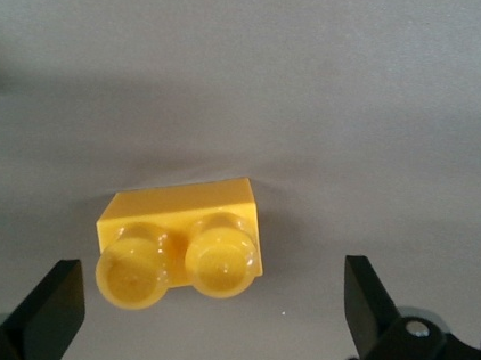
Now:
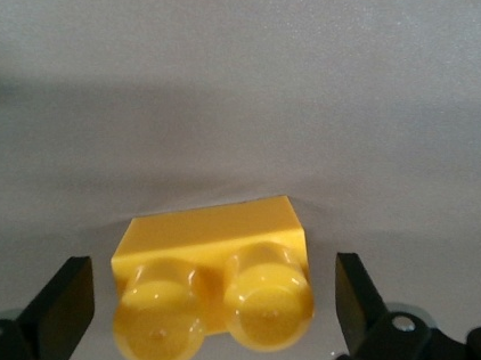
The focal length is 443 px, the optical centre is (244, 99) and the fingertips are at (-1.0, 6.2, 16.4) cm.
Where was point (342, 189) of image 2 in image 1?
[296, 174]
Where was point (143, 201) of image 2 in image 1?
[126, 178]
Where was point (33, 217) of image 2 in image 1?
[32, 188]
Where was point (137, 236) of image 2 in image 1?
[119, 205]
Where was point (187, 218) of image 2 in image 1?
[162, 193]
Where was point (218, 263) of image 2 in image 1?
[184, 228]
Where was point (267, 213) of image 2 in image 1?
[228, 191]
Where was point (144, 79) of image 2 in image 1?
[129, 74]
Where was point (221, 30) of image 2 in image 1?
[197, 35]
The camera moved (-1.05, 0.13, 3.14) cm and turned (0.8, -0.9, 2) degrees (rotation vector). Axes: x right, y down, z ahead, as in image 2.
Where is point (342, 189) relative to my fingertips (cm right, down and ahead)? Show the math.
Same point in image 1: (296, 174)
Lens distortion: small
Without the rotation = (296, 174) rotated by (-0.8, 0.9, -2) degrees = (306, 179)
Shift in x = 306 - 342 = -36 px
Pixels from centre = 306 - 244 = 62 px
Depth = (focal length * move right - pixels from centre * move ahead) / shift = (443 * (-1.05) - 62 * 3.14) / (-36) = (-465.15 - 194.68) / (-36) = -659.83 / (-36) = 18.3 cm
Right of the camera = (x - centre x) * depth / focal length = (342 - 244) * 18.3 / 443 = 4.0 cm
Down from the camera = (y - centre y) * depth / focal length = (189 - 99) * 18.3 / 443 = 3.7 cm
Offset = (right, down, depth) - fingertips = (4.0, 3.7, 18.3) - (-1.0, 6.2, 16.4) = (5.0, -2.5, 1.9) cm
Between the fingers? no
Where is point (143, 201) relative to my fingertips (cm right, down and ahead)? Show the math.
Same point in image 1: (126, 178)
Lens distortion: small
Without the rotation = (126, 178) rotated by (-0.8, 0.9, -2) degrees = (136, 188)
Shift in y = 188 - 201 = -13 px
Pixels from centre = 188 - 99 = 89 px
Depth = (focal length * move down - pixels from centre * move ahead) / shift = (443 * 0.13 - 89 * 3.14) / (-13) = (57.59 - 279.46) / (-13) = -221.87 / (-13) = 17.1 cm
Right of the camera = (x - centre x) * depth / focal length = (143 - 244) * 17.1 / 443 = -3.9 cm
Down from the camera = (y - centre y) * depth / focal length = (201 - 99) * 17.1 / 443 = 3.9 cm
Offset = (right, down, depth) - fingertips = (-3.9, 3.9, 17.1) - (-1.0, 6.2, 16.4) = (-2.9, -2.3, 0.7) cm
Between the fingers? no
